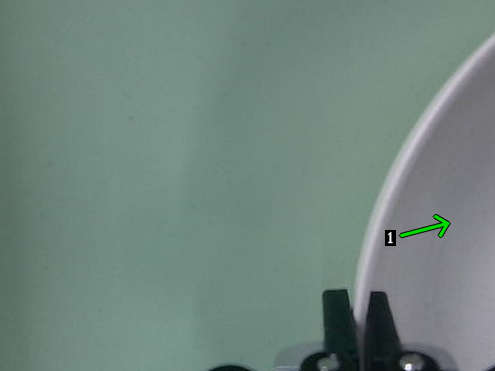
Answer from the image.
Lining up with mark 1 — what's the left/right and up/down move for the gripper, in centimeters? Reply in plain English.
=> Needs 2.7 centimeters right and 3.0 centimeters up to point at mark 1.
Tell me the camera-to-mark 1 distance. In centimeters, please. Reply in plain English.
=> Maybe 16.1 centimeters.
